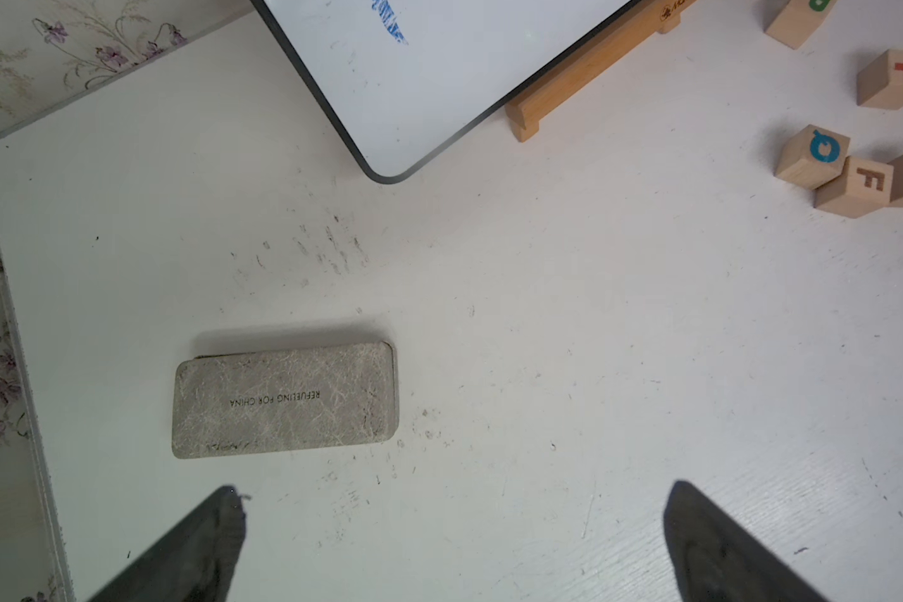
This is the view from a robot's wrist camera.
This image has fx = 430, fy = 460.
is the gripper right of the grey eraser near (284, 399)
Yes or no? Yes
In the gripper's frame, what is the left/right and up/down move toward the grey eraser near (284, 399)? 12.3 cm to the left, 13.0 cm down
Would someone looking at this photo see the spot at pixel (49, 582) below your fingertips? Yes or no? Yes
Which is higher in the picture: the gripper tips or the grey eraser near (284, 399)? The grey eraser near (284, 399)
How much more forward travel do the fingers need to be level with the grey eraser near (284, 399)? 16.9 cm
